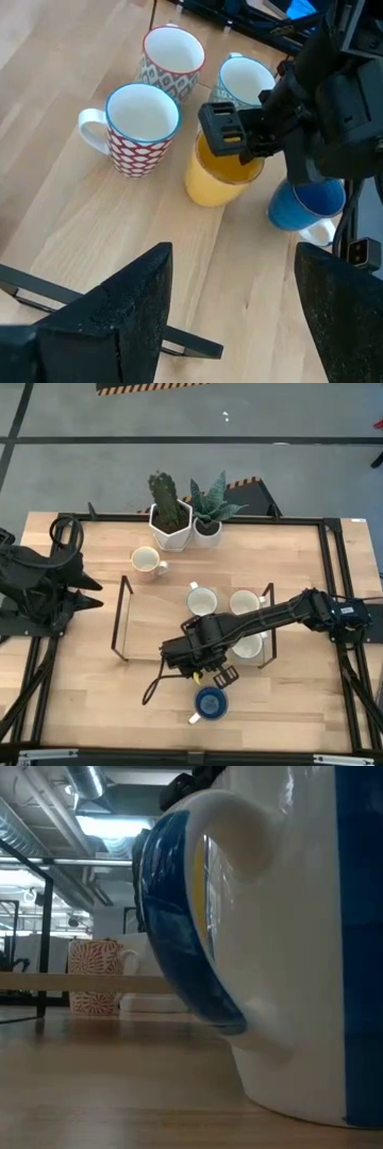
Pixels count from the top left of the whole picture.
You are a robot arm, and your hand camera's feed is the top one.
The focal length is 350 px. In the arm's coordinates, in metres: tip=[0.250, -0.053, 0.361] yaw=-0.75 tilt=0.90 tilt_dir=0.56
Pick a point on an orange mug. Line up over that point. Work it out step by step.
Orange mug: at (217, 175)
Going straight down, the gripper lands at: (113, 353)
Gap right in the image: about 0.091 m
Gap up in the image: about 0.200 m
Image right, in the arm's axes = (cos(yaw), sin(yaw)) = (cos(-0.75), sin(-0.75)) = (0.732, -0.682)
Image up, in the arm's axes = (-sin(yaw), cos(yaw)) = (0.682, 0.732)
Move = gap right * image right + gap up * image up = 0.091 * (0.732, -0.682) + 0.200 * (0.682, 0.732) = (0.203, 0.084) m
Target = tip + move = (0.250, -0.053) + (0.203, 0.084) = (0.453, 0.031) m
Length of the move = sqrt(0.203^2 + 0.084^2) = 0.220 m
Lined up before moving (within 0.02 m)? 0.220 >= 0.02, so no
